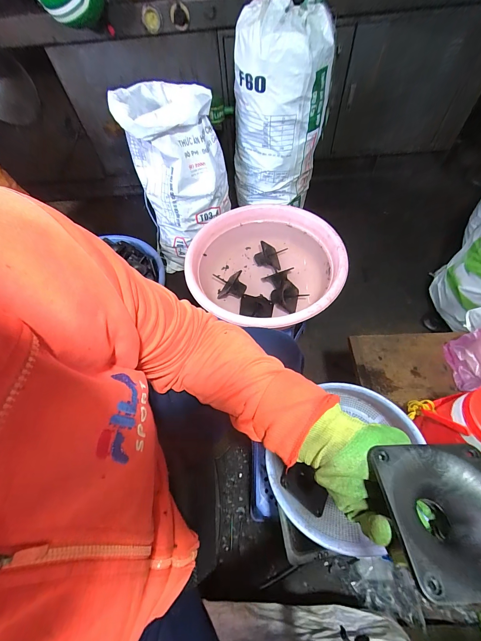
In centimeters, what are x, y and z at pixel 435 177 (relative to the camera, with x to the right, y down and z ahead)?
(116.2, -85.4, 162.3)

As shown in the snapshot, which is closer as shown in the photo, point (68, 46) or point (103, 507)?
point (103, 507)

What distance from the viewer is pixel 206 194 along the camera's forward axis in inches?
47.80

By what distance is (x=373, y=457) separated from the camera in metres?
0.227

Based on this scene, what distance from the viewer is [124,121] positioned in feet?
3.296

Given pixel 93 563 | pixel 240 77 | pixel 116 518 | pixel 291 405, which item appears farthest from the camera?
pixel 240 77

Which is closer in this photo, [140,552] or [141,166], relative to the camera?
[140,552]

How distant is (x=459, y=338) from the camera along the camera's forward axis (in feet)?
2.277

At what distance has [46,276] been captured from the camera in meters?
0.166

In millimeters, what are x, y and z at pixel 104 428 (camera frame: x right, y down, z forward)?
(-99, 79, 198)

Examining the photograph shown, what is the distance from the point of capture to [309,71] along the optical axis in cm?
103.3

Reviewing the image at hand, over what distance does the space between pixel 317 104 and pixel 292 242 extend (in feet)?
2.470

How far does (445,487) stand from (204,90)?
1431 mm

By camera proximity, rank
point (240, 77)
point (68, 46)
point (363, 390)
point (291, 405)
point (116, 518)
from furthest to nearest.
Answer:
point (68, 46), point (240, 77), point (363, 390), point (291, 405), point (116, 518)

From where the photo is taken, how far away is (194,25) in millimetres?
1312

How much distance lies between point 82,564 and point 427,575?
0.218 meters

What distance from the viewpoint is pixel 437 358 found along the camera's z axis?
71.0cm

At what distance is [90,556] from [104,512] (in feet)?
0.077

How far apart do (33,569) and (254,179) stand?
148.8cm

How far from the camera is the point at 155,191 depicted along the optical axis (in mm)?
1232

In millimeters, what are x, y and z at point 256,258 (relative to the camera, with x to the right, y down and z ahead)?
(50, -195, 853)

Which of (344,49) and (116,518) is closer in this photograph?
(116,518)

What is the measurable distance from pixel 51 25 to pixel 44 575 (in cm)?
188.4
